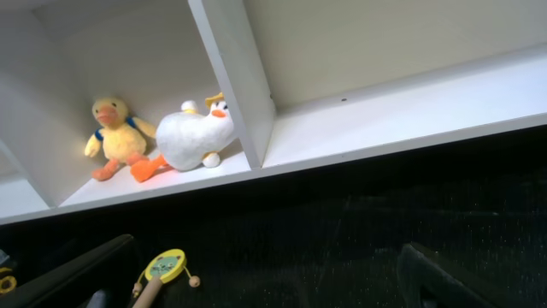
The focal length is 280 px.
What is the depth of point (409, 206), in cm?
32.3
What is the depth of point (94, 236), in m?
0.470
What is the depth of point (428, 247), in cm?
26.9
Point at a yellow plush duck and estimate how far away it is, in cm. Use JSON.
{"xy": [118, 135], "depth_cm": 44.5}
